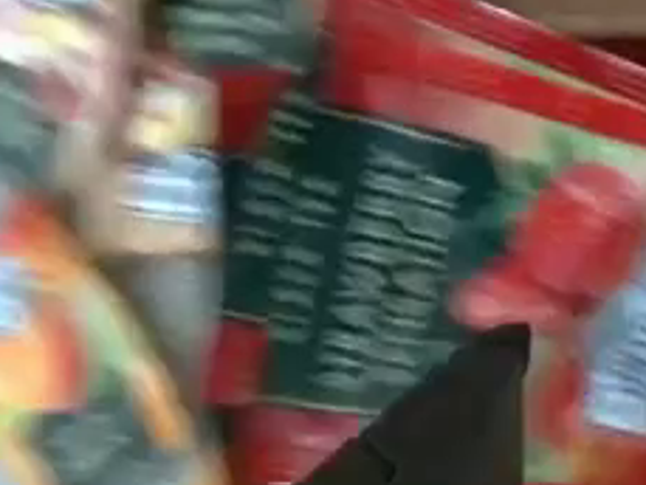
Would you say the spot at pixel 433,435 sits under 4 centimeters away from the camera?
no
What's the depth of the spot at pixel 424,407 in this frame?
The depth is 8.2 centimeters.
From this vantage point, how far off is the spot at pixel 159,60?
That's 22.7 centimeters.
